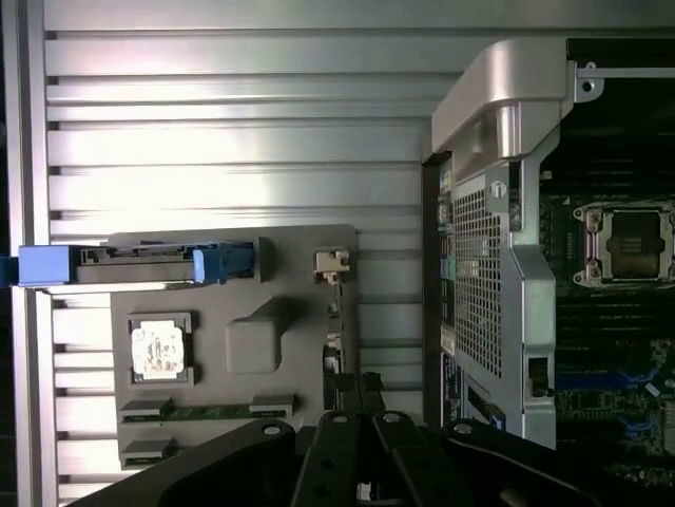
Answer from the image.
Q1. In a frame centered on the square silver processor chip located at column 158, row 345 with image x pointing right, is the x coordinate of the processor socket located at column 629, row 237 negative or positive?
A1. Positive.

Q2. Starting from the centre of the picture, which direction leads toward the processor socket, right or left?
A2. Right.

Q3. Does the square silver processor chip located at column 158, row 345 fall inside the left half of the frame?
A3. Yes.

